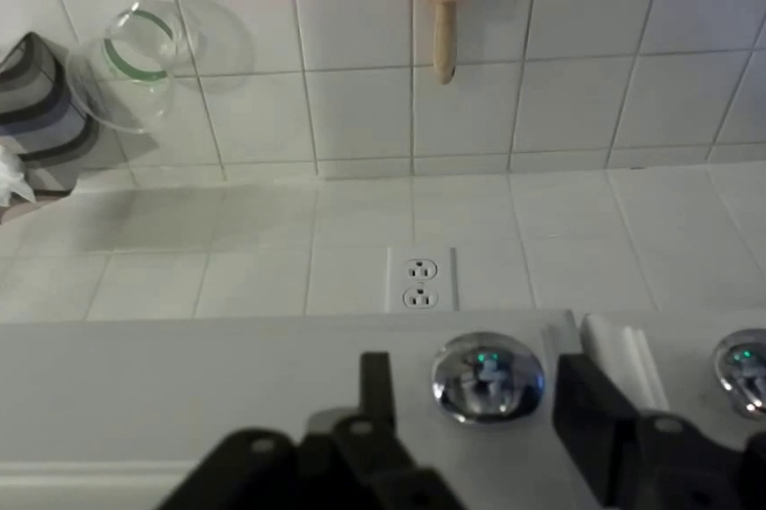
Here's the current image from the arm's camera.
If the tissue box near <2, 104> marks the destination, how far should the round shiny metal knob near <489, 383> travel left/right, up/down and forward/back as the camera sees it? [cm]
left 36.3 / up 21.4 / forward 40.9
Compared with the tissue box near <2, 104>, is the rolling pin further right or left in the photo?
right
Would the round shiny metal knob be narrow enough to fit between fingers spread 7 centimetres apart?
yep
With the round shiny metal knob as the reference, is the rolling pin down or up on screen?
up
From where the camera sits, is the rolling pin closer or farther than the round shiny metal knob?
farther
